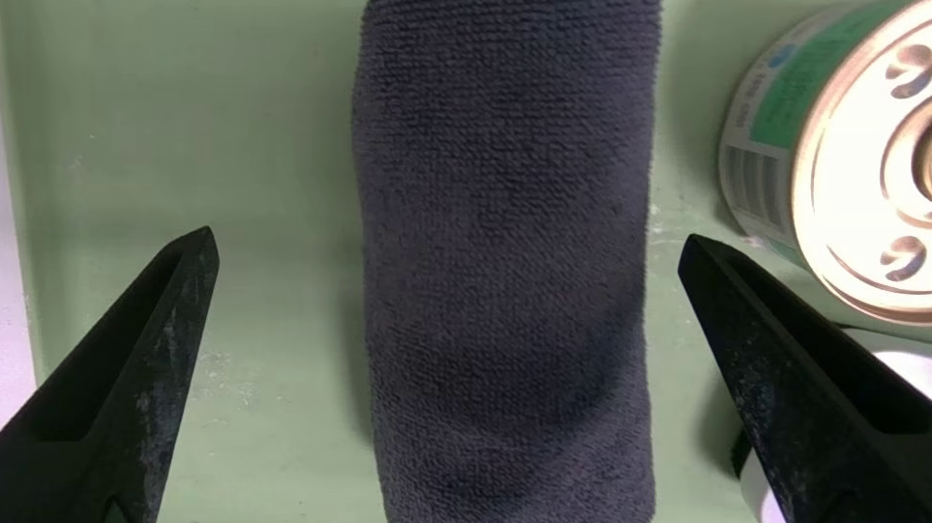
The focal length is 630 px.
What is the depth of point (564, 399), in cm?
11.8
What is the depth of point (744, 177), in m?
0.14
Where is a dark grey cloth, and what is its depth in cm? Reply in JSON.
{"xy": [504, 95], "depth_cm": 10.1}
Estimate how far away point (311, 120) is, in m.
0.15
